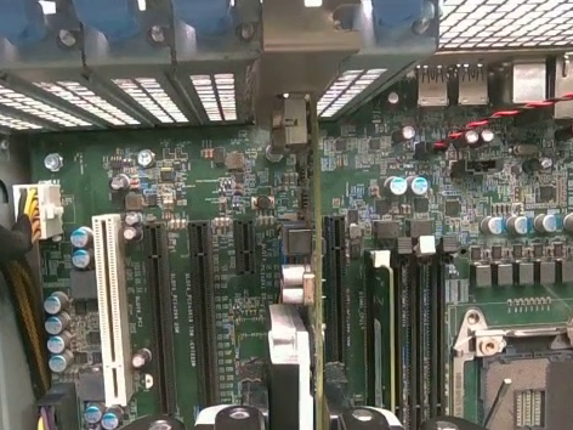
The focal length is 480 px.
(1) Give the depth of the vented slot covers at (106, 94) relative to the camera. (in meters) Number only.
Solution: 0.139
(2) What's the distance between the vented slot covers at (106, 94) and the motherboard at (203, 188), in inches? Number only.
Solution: 3.4
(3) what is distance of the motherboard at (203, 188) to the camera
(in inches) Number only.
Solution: 8.7
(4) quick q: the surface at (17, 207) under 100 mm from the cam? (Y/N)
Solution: N
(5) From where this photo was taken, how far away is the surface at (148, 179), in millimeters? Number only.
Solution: 217
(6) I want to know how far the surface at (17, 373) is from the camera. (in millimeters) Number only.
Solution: 201
